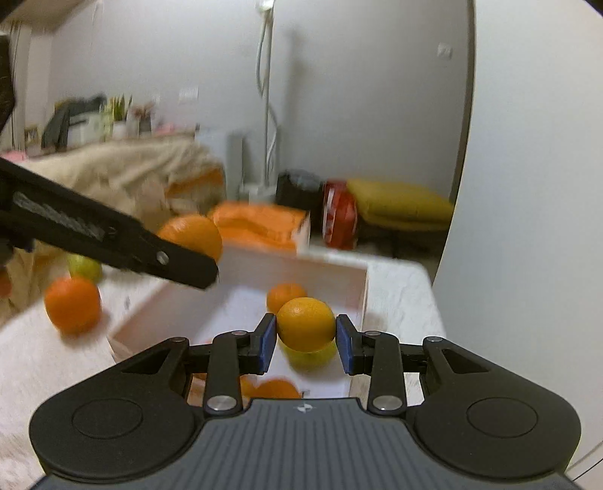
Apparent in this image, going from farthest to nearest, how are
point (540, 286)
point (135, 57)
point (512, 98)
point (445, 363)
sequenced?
point (135, 57)
point (512, 98)
point (540, 286)
point (445, 363)

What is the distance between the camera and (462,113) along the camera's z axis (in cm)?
145.2

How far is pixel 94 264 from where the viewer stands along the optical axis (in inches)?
13.06

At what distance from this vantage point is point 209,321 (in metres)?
0.302

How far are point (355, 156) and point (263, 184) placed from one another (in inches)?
24.42

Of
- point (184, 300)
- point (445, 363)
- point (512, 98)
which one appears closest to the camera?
point (445, 363)

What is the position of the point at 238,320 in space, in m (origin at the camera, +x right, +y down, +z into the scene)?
(-0.076, 0.076, 0.310)

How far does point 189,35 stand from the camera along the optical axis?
145.7 centimetres

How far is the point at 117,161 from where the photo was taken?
1.683 ft

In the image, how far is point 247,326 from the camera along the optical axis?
0.990ft

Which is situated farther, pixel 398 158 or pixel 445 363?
pixel 398 158

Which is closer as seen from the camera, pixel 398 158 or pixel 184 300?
pixel 184 300

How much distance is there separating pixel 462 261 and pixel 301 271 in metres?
0.615

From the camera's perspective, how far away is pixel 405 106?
1.513 metres

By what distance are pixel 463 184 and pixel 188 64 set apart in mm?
1935

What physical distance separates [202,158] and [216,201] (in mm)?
154

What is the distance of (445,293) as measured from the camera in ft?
2.746

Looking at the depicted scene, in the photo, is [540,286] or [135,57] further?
[135,57]

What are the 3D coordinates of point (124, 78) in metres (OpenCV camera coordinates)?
(-1.500, -1.454, 1.639)

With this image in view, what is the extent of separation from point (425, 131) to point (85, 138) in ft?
8.467

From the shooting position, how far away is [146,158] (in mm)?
606

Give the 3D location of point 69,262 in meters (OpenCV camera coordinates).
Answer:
(-0.350, 0.012, 0.311)

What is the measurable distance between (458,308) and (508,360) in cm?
30.1
